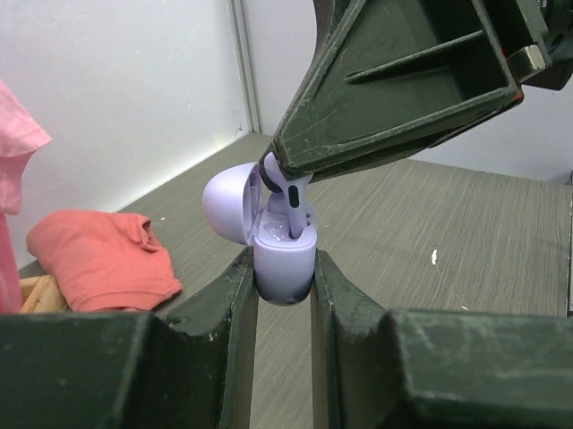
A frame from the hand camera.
- Let me know the depth of the lavender charging case near (285, 264).
- The lavender charging case near (285, 264) is at a depth of 10.6 cm.
- Let me know the depth of the earbud near (288, 192).
- The earbud near (288, 192) is at a depth of 11.2 cm.
- Let me know the depth of pixel (308, 45).
- Pixel (308, 45) is at a depth of 77.0 cm.
- Let me know the depth of pixel (279, 323).
- Pixel (279, 323) is at a depth of 41.6 cm.
- Let me know the depth of pixel (122, 60).
- Pixel (122, 60) is at a depth of 64.0 cm.
